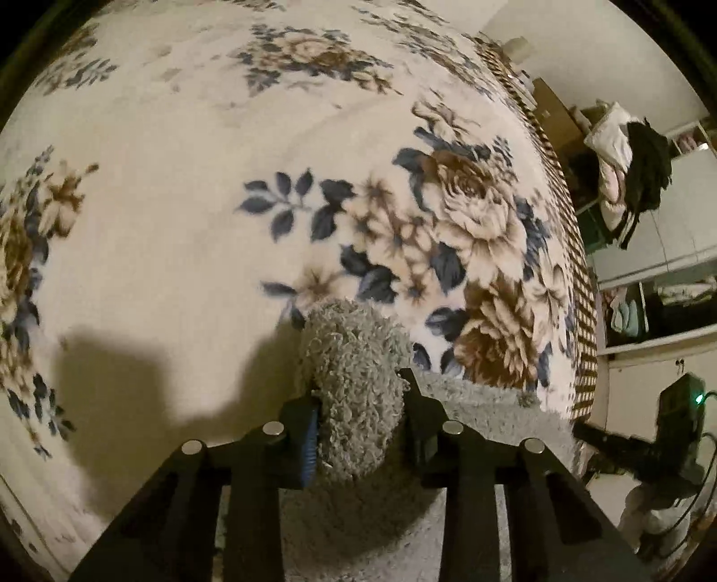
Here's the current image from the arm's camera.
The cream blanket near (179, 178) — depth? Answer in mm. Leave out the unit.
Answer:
145
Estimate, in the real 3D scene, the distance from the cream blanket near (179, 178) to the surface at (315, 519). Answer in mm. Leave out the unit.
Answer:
212
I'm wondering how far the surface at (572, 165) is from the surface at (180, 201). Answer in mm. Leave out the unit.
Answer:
2139
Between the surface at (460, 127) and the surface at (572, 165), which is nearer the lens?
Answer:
surface at (460, 127)
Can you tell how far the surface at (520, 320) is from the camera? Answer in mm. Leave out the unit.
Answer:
275
